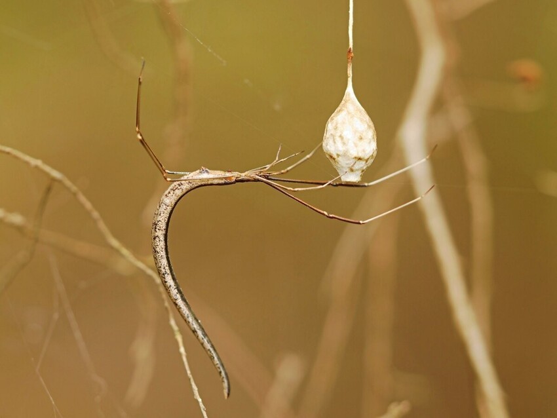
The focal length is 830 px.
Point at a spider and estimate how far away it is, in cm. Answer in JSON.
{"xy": [230, 179], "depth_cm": 6.1}
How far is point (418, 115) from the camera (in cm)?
8.5
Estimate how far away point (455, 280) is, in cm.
8.1
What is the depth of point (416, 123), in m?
0.085
